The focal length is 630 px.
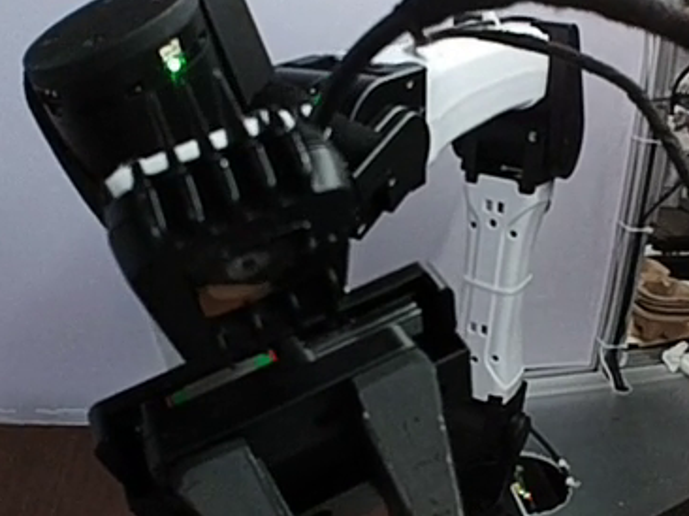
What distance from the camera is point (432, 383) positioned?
0.463 ft

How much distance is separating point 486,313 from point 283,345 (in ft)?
1.226

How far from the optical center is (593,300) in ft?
2.608

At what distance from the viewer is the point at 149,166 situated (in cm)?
8.7

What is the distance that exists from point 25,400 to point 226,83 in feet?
2.377

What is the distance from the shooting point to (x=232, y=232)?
0.087m

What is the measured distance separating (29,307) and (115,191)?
0.727 meters

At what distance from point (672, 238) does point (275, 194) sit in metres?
1.391

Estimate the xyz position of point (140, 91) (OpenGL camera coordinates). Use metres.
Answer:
(-0.058, 0.046, -0.168)

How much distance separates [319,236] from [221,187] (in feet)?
0.064

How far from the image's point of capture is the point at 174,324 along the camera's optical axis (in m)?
0.102

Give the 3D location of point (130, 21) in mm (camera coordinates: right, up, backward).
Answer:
(-62, 66, -167)

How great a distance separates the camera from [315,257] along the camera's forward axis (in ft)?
0.340

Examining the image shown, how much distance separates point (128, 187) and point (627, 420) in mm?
766

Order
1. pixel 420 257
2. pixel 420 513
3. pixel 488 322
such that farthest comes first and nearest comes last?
1. pixel 420 257
2. pixel 488 322
3. pixel 420 513

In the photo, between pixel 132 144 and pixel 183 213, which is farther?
pixel 132 144

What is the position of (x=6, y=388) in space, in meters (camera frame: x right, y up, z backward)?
(-0.450, -0.170, -0.751)

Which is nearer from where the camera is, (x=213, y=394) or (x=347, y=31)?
(x=213, y=394)

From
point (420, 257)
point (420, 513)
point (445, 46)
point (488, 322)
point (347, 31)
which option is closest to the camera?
point (420, 513)

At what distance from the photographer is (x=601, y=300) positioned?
2.612ft

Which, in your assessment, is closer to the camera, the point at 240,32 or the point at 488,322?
the point at 240,32

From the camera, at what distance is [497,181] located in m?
0.470

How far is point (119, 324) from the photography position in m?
0.732
